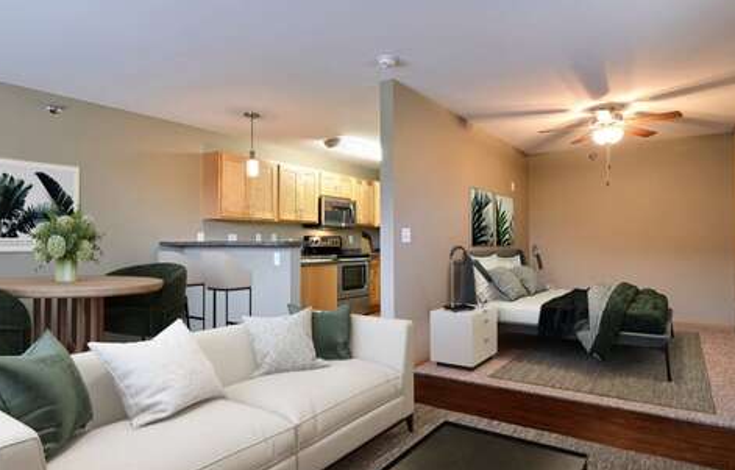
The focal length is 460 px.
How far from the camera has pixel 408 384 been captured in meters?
2.76

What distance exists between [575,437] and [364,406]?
4.33 feet

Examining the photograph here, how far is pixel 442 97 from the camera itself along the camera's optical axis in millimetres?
4445

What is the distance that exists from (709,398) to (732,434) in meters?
0.62

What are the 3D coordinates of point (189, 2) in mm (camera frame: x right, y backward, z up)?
(-1013, -2777, 1343)

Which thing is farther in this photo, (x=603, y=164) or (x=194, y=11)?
(x=603, y=164)

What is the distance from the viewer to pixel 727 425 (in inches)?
107

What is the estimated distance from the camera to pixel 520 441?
1.90 m

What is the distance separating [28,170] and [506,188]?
5.28 metres

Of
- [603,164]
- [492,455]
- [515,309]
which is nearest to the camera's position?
[492,455]

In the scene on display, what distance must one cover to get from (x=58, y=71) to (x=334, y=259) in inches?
132

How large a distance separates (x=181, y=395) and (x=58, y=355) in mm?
474

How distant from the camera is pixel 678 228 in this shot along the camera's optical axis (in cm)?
605

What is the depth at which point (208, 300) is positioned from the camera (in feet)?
16.8

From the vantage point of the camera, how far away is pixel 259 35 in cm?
318

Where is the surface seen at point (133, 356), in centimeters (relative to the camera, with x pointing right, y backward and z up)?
(-98, -206, -52)

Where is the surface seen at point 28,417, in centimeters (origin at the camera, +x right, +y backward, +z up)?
(-109, -161, -59)

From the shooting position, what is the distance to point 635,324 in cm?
370

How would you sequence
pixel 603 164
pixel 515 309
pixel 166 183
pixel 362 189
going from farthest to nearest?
pixel 362 189
pixel 603 164
pixel 166 183
pixel 515 309

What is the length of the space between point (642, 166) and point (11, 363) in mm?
7068

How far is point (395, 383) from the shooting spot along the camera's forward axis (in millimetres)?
2668

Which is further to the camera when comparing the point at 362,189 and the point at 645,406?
the point at 362,189

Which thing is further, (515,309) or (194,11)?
(515,309)
